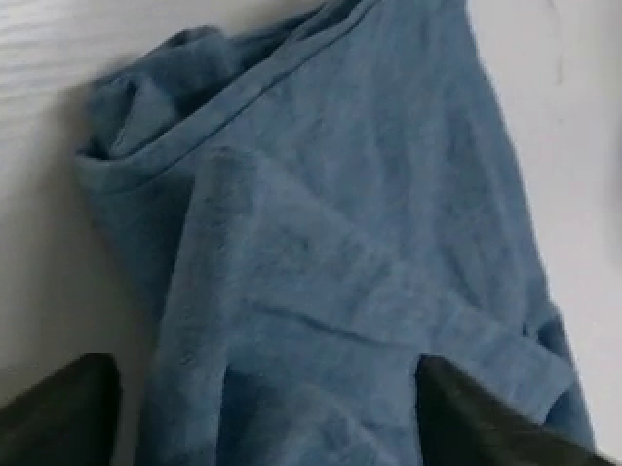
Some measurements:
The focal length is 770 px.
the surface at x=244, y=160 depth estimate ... 13.1 cm.
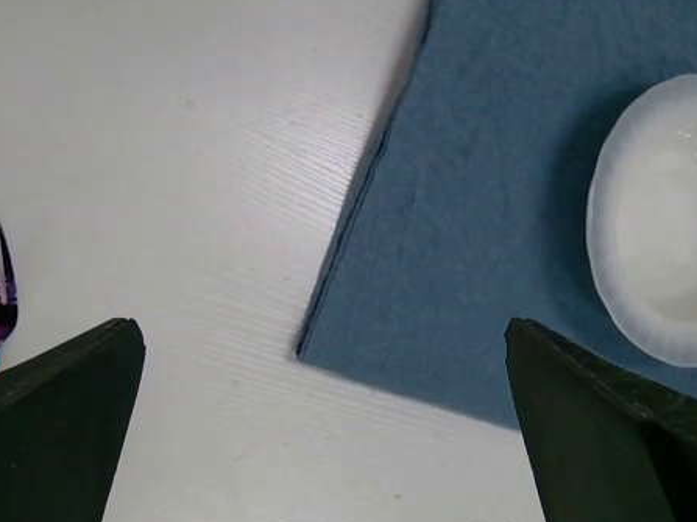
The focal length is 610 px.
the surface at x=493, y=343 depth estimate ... 41.7 cm.
